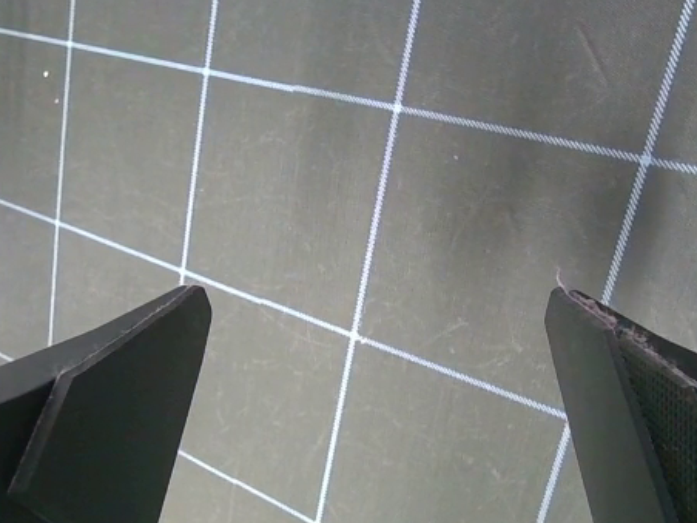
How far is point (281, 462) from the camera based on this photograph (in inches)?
12.92

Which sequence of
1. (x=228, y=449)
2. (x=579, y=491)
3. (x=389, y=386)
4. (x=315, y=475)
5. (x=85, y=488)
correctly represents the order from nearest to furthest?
(x=85, y=488) < (x=579, y=491) < (x=389, y=386) < (x=315, y=475) < (x=228, y=449)

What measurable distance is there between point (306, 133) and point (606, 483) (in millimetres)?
213

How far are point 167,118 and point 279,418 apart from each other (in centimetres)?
17.1

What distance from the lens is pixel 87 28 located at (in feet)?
1.130

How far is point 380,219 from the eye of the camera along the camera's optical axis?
0.275 metres

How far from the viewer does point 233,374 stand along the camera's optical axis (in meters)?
0.334

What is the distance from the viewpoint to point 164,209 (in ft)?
1.111

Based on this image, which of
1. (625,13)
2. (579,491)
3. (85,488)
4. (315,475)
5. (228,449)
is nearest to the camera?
(85,488)

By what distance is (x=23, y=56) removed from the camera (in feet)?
1.229

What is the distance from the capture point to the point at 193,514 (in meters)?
0.368

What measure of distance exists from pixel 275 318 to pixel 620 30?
20.6cm

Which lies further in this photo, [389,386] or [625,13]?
[389,386]

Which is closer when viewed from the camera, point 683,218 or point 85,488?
point 85,488

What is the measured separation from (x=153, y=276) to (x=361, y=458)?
15.5 cm

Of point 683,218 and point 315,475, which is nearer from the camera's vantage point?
point 683,218

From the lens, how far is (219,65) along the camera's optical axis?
304 millimetres

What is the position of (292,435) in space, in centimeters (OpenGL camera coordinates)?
(-2.9, -9.0, -32.2)

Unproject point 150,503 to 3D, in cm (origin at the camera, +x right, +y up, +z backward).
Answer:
(-3.8, -4.7, -12.1)

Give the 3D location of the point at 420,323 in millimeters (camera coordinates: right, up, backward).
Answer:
(33, -28, -274)

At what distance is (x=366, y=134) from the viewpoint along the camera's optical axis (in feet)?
0.889

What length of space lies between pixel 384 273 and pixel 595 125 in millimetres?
111
